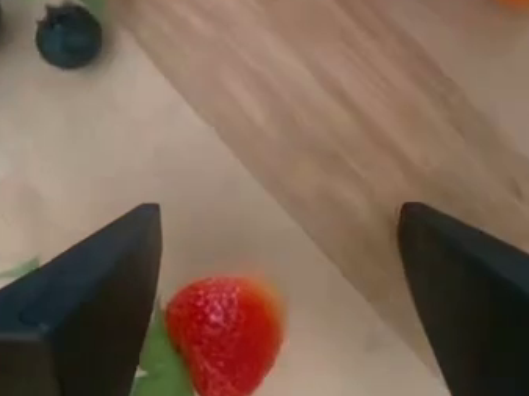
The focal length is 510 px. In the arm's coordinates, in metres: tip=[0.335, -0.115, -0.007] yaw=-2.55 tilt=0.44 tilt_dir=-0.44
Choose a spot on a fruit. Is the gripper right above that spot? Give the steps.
Fruit: pixel (224, 312)
Going straight down, the gripper lands at: (292, 223)
Error right in the image: about -0.012 m
Error up in the image: about -0.016 m
Image right, in the arm's axes = (cos(yaw), sin(yaw)) = (cos(-2.55), sin(-2.55)) = (-0.830, -0.558)
Image up, in the arm's axes = (-sin(yaw), cos(yaw)) = (0.558, -0.830)
Move = error right * image right + error up * image up = -0.012 * (-0.830, -0.558) + (-0.016) * (0.558, -0.830) = (0.001, 0.020) m
Target = tip + move = (0.335, -0.115) + (0.001, 0.020) = (0.336, -0.095) m
Distance to move = sqrt(0.001^2 + 0.020^2) = 0.02002 m
Lined up (within 0.02 m)? 0.02002 >= 0.02, so no
